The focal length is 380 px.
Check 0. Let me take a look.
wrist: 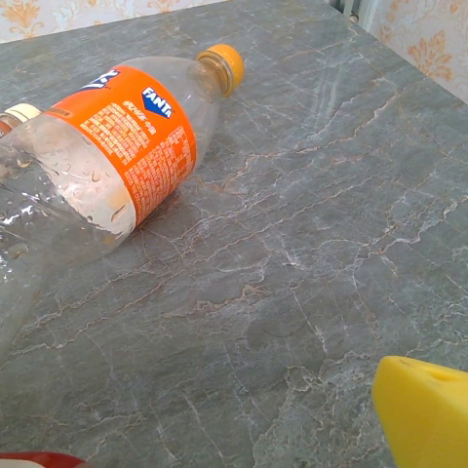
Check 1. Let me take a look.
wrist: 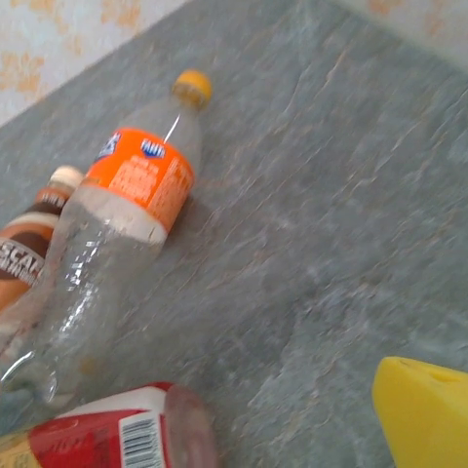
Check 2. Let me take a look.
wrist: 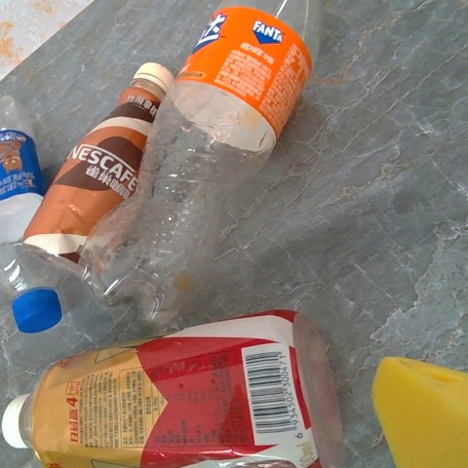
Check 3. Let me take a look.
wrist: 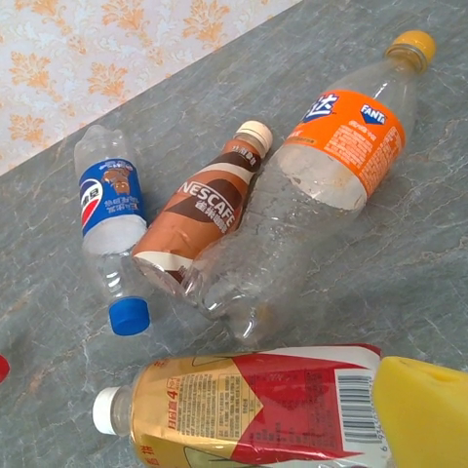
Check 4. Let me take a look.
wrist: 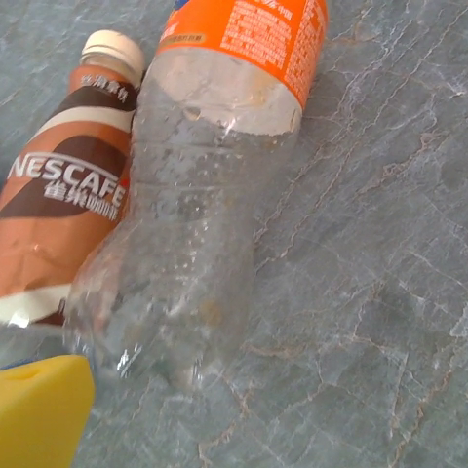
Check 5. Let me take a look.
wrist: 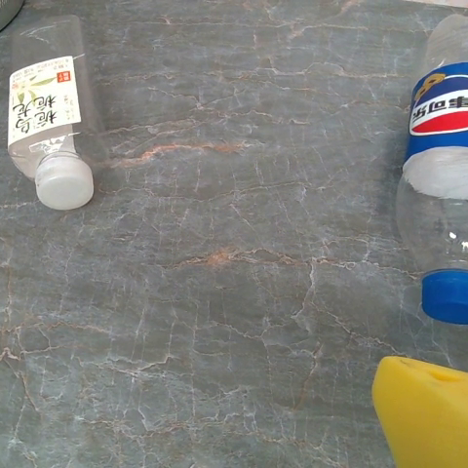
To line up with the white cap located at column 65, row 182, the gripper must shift left.
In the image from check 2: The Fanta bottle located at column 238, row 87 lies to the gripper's right.
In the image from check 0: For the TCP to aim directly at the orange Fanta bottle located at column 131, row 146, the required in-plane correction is twenty-two millimetres left and thirty-three millimetres up.
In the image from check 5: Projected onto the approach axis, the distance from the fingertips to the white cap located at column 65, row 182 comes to one hundred eighty-two millimetres.
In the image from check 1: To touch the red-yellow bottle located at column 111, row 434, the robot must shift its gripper thirty-one millimetres left, seventy-seven millimetres down and forty millimetres forward.
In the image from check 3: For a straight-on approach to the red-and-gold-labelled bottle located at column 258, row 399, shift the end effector thirty-seven millimetres right and eighty-six millimetres down.
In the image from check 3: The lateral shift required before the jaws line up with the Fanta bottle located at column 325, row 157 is eighty-eight millimetres right.
